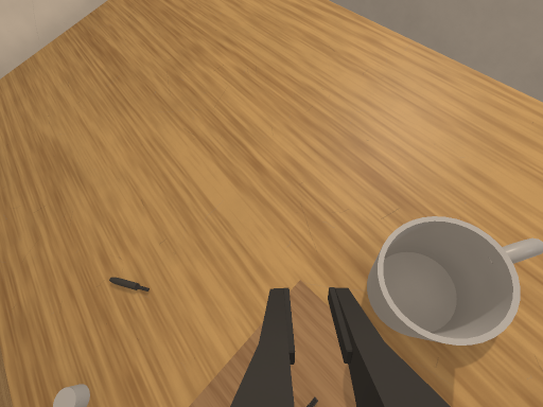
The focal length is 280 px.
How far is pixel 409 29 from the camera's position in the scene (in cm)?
47.3

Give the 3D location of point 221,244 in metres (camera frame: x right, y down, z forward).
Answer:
(-0.050, 0.041, 0.279)

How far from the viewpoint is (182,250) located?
0.29 m

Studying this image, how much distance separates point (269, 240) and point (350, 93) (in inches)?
7.39

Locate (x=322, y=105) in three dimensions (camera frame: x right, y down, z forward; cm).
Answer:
(5.8, -11.1, 31.6)

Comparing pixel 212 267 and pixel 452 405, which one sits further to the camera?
pixel 212 267

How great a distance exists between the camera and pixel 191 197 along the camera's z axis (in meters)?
0.31

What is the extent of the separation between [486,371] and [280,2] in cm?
48.0

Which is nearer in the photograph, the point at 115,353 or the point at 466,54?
the point at 115,353

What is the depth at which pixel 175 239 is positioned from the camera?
0.963 feet

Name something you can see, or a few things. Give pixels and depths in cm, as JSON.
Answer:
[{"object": "plug", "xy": [127, 284], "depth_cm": 27.8}, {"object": "mug", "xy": [448, 281], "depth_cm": 21.7}, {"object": "cap", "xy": [72, 396], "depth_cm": 24.0}]

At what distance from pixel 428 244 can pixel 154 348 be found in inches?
9.82

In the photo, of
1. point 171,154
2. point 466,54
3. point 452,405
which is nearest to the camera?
point 452,405

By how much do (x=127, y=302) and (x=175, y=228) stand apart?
8.5 centimetres

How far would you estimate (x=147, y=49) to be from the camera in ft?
1.44

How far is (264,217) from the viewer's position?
27.9 centimetres

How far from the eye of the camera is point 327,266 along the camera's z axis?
247 mm

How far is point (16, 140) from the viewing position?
426 mm
